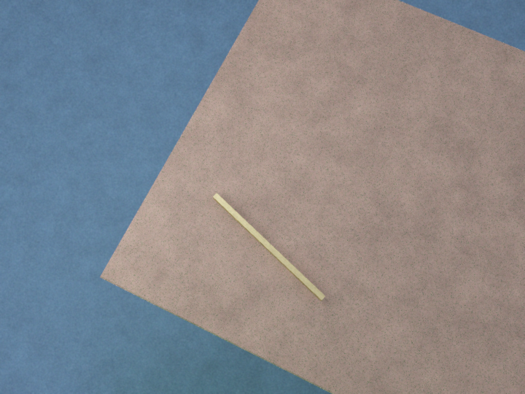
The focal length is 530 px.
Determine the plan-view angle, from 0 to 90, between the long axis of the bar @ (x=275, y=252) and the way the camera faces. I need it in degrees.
approximately 49°

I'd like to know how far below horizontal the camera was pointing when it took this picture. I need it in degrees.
approximately 73°

